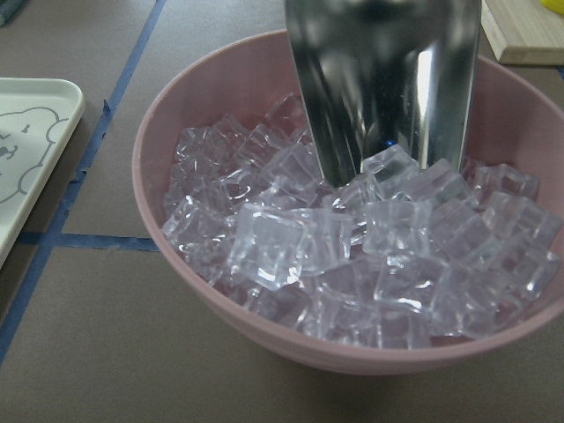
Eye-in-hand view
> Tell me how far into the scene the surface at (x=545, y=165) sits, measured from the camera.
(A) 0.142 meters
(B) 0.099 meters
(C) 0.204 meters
C
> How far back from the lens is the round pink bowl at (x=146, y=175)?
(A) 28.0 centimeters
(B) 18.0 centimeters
B
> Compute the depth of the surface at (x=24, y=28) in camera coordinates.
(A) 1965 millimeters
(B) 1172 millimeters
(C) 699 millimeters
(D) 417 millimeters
D
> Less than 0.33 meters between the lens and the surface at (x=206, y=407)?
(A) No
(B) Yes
B
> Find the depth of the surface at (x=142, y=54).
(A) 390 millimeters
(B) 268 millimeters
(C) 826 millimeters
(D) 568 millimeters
A
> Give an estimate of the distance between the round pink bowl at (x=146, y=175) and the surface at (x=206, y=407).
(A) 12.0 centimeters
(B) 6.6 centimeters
A
